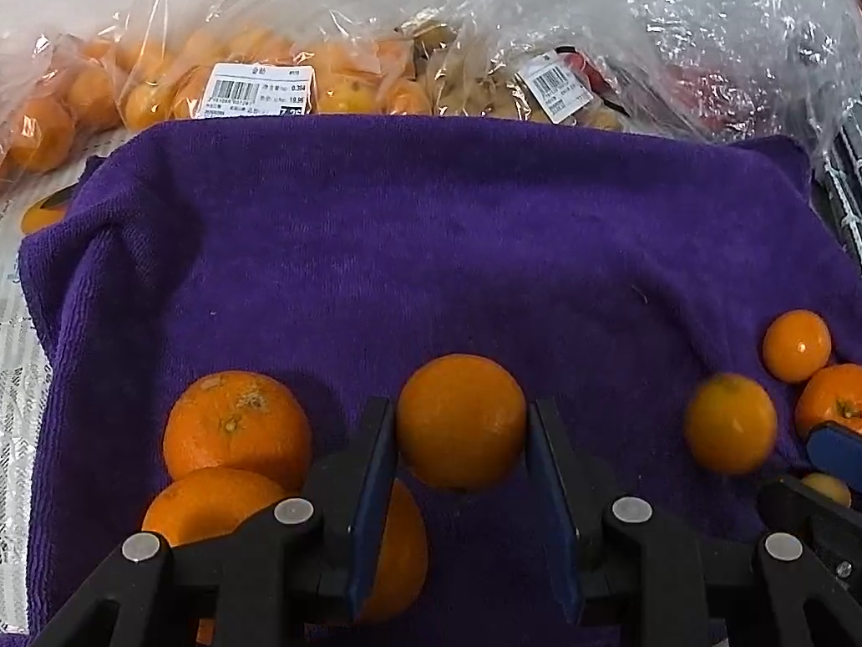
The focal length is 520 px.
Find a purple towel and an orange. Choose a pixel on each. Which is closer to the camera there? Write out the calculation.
Purple towel: at (327, 255), depth ≈ 19.5 cm
Orange: at (461, 405), depth ≈ 10.6 cm
Comparison: 10.6 < 19.5
Closer: orange
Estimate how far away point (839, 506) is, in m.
0.11
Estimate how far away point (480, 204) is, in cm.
22.8
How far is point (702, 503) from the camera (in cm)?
15.2
